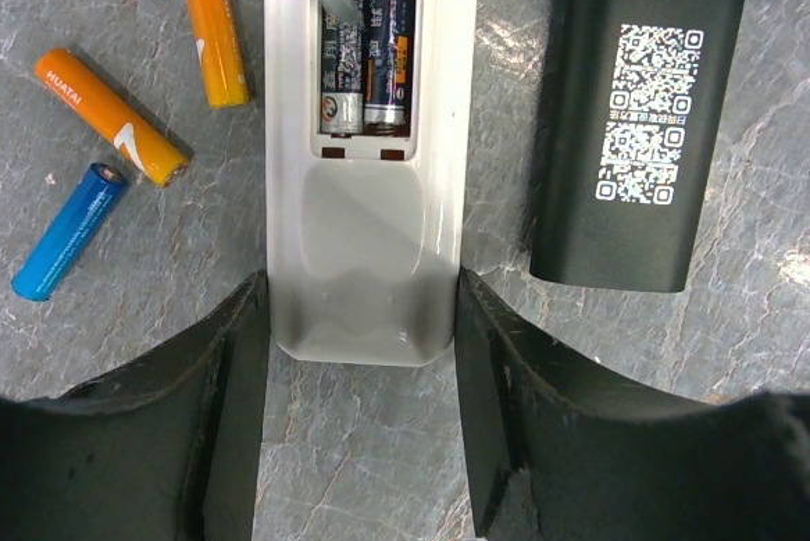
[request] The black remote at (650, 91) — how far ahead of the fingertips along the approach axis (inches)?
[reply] 0.8in
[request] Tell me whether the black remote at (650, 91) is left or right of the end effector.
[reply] right
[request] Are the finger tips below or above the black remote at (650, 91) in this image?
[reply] below
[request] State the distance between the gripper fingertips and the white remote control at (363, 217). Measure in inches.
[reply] 1.0in
